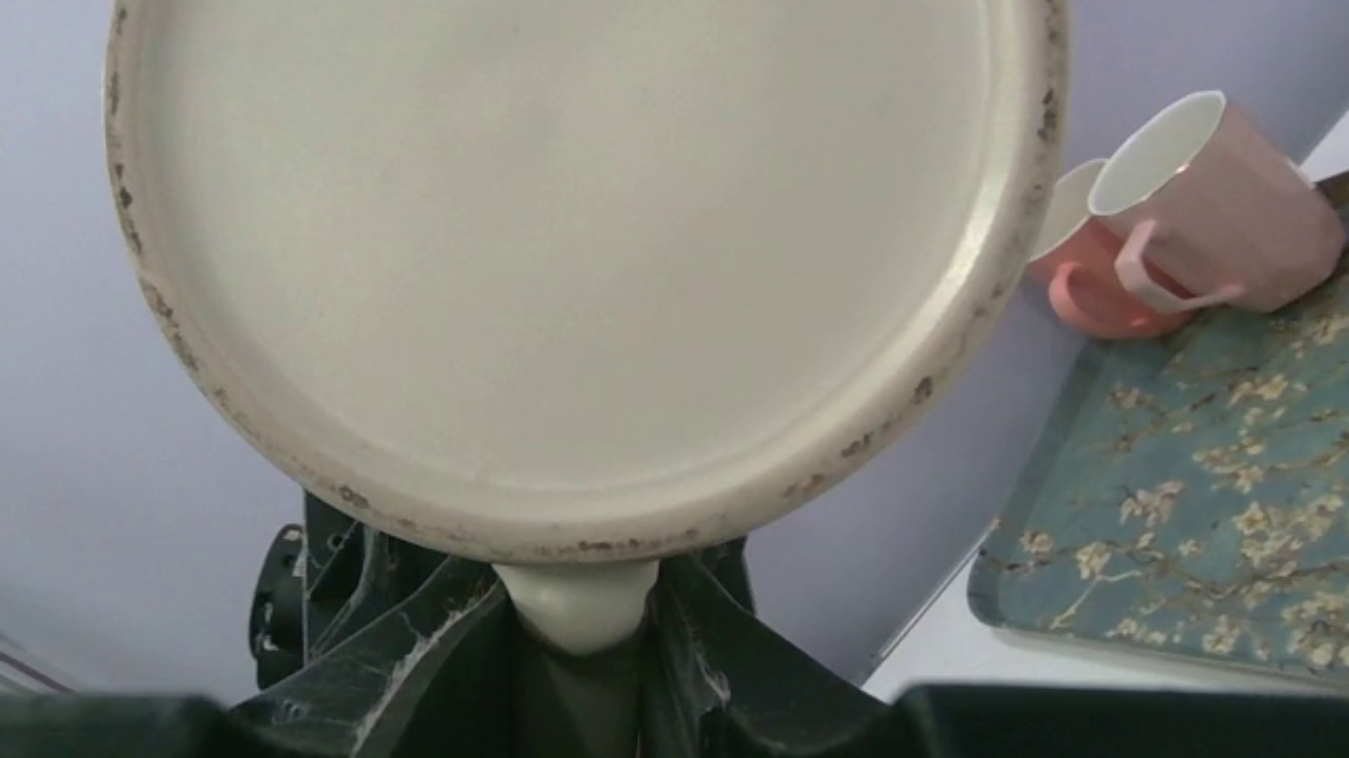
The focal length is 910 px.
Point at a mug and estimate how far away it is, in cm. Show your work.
Pixel: (1212, 205)
Endpoints: (1125, 141), (1286, 302)
Size in pixels = √((1286 - 1125)² + (302 - 141)²) = 228 px
Real size ≈ 12.6 cm
Depth = focal length × real size / size in pixels = 910 × 12.6 / 228 = 50.3 cm
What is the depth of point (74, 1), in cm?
57.4
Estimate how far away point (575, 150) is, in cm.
9.0
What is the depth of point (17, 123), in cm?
59.4
